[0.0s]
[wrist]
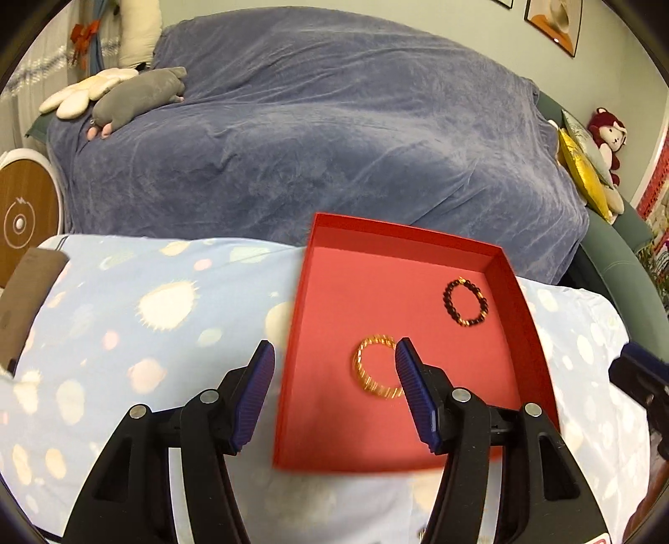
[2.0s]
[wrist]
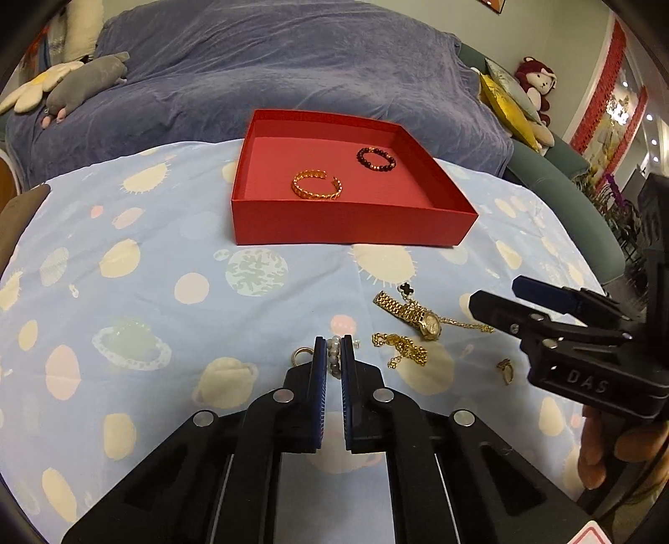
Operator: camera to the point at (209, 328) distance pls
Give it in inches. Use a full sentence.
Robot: The point at (209, 328) sits 6.5 in from the camera.
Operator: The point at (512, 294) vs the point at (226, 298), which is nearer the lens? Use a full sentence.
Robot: Of the point at (512, 294) and the point at (226, 298), the camera is closer to the point at (226, 298).
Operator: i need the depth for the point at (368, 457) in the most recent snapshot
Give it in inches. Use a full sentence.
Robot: The distance from the camera to the point at (368, 457) in the most recent snapshot is 5.3 in.
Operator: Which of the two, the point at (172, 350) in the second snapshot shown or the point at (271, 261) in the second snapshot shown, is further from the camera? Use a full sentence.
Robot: Of the point at (172, 350) in the second snapshot shown and the point at (271, 261) in the second snapshot shown, the more distant from the viewpoint is the point at (271, 261) in the second snapshot shown.
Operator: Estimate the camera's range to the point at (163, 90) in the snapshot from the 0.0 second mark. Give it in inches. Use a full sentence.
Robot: The distance between the lens and the point at (163, 90) in the snapshot from the 0.0 second mark is 24.9 in.
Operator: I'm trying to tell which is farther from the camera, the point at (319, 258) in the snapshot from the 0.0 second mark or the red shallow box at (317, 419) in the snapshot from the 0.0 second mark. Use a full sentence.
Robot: Ranking the point at (319, 258) in the snapshot from the 0.0 second mark and the red shallow box at (317, 419) in the snapshot from the 0.0 second mark by depth, the farther comes out as the point at (319, 258) in the snapshot from the 0.0 second mark.
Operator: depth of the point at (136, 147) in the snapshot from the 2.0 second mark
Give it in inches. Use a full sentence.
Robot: The estimated depth of the point at (136, 147) in the snapshot from the 2.0 second mark from the camera is 21.6 in.
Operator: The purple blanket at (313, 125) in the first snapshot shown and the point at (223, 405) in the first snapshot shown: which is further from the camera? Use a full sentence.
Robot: For the purple blanket at (313, 125) in the first snapshot shown versus the point at (223, 405) in the first snapshot shown, the deeper object is the purple blanket at (313, 125) in the first snapshot shown.
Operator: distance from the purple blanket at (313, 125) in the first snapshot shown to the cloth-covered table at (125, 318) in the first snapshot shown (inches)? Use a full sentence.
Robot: The distance separating the purple blanket at (313, 125) in the first snapshot shown and the cloth-covered table at (125, 318) in the first snapshot shown is roughly 25.1 in.
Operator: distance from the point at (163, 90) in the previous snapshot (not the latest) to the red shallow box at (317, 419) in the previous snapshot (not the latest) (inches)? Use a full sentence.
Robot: The actual distance between the point at (163, 90) in the previous snapshot (not the latest) and the red shallow box at (317, 419) in the previous snapshot (not the latest) is close to 46.3 in.
